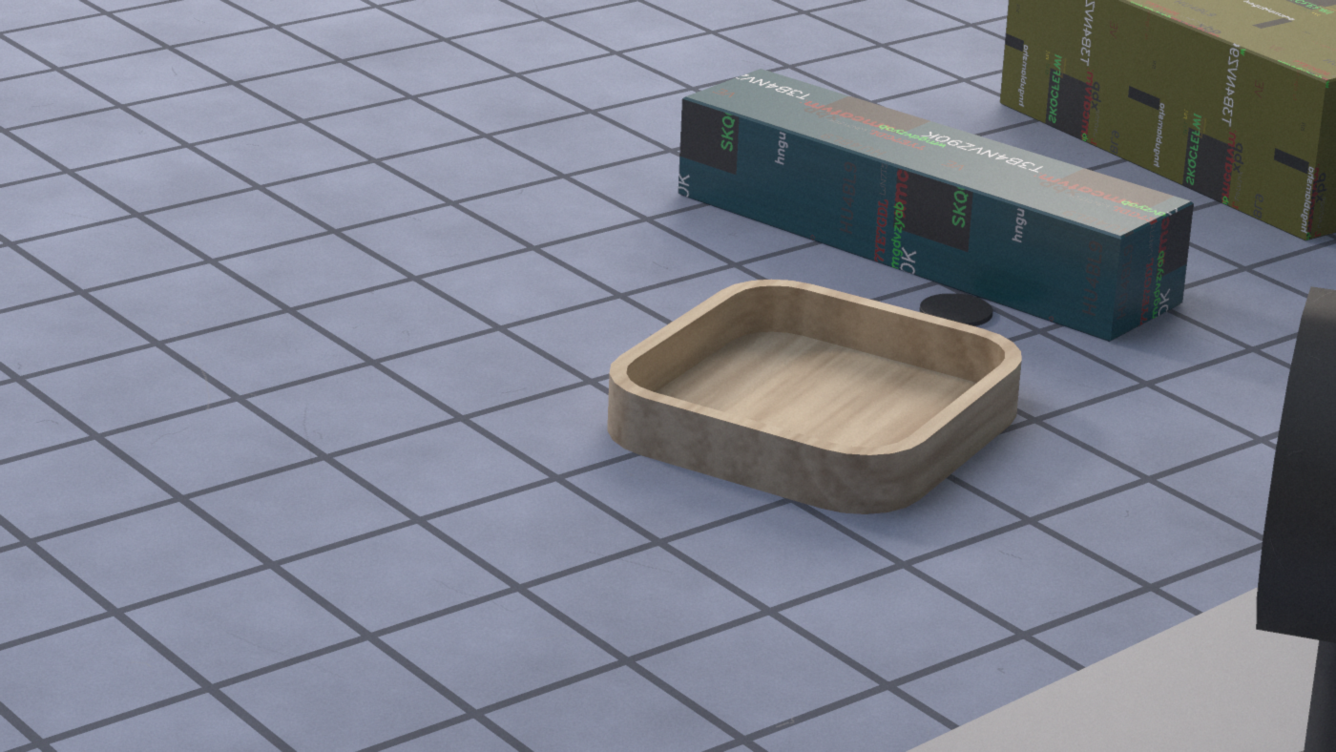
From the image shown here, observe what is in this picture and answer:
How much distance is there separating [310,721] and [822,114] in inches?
15.61

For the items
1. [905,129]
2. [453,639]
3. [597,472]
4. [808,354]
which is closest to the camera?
[453,639]

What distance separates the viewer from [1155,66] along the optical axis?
123.2cm

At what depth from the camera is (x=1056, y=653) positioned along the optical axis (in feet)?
2.979

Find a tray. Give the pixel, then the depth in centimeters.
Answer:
(815, 395), 104.7 centimeters

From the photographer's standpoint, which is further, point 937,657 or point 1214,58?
point 1214,58

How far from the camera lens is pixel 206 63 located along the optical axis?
1315mm

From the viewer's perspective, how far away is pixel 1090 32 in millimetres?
1257

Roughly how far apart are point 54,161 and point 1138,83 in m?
0.400

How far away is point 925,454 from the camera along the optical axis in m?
0.985

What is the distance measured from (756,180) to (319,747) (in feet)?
1.276

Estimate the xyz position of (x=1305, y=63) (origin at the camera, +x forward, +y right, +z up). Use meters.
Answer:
(1.180, 0.226, 0.111)

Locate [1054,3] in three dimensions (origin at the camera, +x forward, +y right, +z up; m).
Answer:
(1.269, 0.147, 0.142)

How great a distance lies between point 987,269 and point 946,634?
0.237 meters

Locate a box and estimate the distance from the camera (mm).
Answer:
[937, 202], 1130 mm

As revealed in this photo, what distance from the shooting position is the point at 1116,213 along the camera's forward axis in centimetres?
110.4

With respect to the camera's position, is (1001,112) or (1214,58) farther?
(1001,112)

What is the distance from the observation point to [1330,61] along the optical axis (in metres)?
1.183

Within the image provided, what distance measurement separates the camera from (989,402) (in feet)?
3.344
